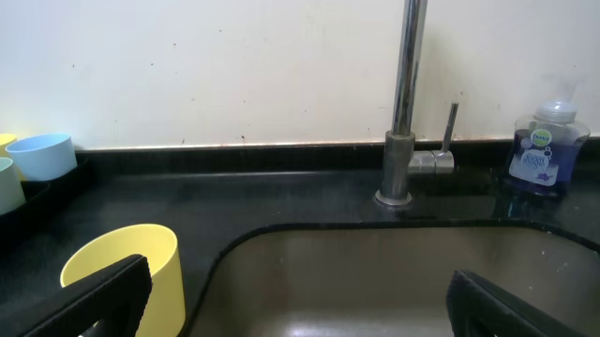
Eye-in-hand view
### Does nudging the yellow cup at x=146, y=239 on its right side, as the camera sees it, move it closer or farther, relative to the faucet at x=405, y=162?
Farther.

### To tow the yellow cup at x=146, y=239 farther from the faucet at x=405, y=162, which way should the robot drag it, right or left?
Left.

